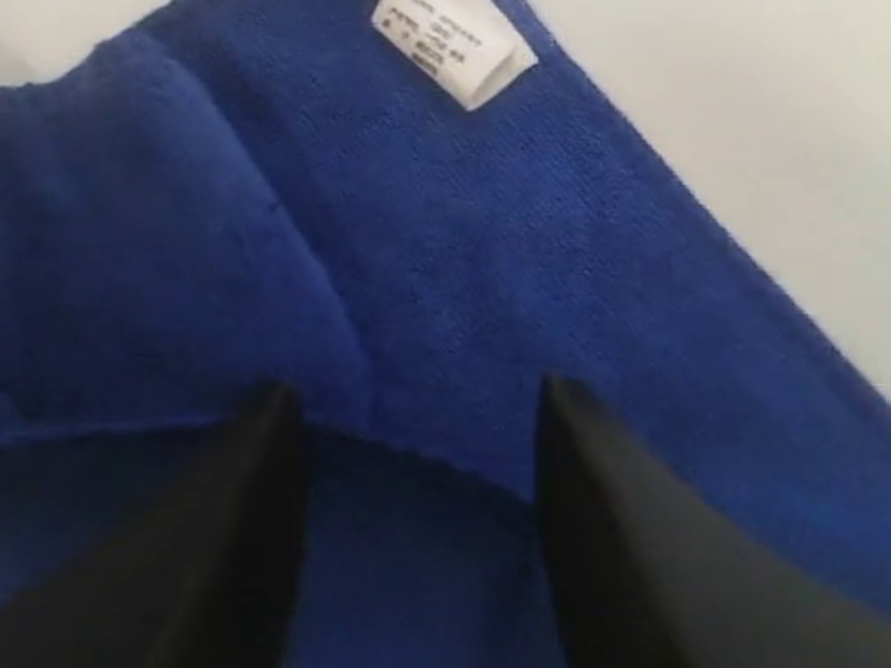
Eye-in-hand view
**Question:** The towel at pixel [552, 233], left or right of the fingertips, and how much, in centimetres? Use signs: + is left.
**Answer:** -2.3

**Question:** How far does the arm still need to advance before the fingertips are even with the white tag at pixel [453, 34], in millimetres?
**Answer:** 50

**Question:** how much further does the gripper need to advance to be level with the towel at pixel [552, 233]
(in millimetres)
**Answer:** 32

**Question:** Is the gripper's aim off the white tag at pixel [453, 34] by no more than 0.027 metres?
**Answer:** No

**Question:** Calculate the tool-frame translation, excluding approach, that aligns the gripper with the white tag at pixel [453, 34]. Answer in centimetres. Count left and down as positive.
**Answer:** (-0.7, -4.8)

